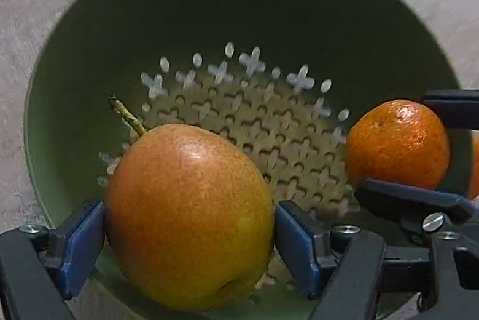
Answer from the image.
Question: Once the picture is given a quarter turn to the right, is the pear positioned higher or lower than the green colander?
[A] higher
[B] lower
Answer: B

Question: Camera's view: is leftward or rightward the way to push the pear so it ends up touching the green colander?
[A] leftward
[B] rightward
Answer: A

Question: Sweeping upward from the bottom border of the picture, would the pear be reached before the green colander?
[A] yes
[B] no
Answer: A

